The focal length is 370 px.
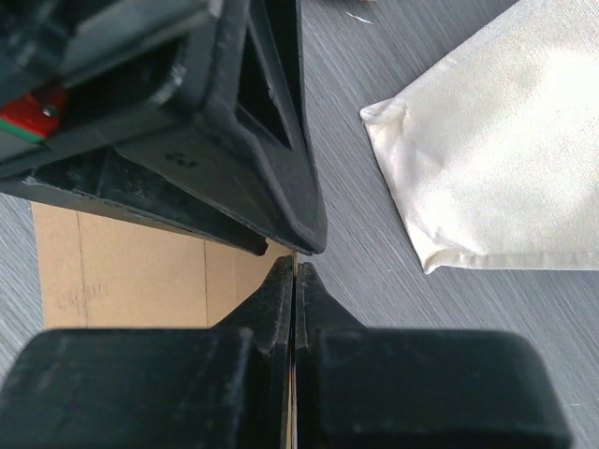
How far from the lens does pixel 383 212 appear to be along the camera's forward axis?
0.30 metres

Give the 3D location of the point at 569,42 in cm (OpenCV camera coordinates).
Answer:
(12.9, -8.7, 17.5)

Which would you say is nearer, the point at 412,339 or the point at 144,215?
the point at 412,339

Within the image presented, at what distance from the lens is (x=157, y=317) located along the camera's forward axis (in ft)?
0.83

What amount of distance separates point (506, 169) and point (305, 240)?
168mm

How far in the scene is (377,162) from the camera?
0.998 feet

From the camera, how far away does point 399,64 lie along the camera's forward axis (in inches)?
12.37

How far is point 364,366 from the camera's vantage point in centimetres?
3.3

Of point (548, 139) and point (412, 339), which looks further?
point (548, 139)

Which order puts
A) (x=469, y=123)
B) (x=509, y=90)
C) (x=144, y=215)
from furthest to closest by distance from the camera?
(x=469, y=123) > (x=509, y=90) > (x=144, y=215)

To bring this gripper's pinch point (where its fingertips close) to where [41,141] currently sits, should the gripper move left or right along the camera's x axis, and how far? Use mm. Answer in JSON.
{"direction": "left", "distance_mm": 40}

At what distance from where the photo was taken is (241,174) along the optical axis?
0.07 metres

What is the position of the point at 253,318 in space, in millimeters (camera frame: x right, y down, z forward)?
(-11, 22, 86)

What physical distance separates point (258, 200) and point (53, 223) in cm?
22.1

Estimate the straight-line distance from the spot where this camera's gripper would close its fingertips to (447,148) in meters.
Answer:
0.15

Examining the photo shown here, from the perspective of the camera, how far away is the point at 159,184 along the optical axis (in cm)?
9.6

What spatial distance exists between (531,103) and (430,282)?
0.17 meters

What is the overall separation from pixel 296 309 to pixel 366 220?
8.46 inches

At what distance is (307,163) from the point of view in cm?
10.9

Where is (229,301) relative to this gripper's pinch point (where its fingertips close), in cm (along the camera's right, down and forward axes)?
(-4.8, 3.8, 11.4)

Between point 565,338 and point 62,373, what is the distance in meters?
0.43

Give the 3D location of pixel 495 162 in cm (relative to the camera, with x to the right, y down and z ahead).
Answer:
(11.8, -3.8, 22.1)

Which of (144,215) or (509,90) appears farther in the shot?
(509,90)

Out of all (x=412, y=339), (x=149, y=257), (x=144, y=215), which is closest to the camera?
(x=412, y=339)

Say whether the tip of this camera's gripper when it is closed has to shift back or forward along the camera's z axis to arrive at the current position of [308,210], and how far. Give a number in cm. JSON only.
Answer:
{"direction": "back", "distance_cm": 4.2}

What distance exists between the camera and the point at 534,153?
204 mm

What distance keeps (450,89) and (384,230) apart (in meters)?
0.12
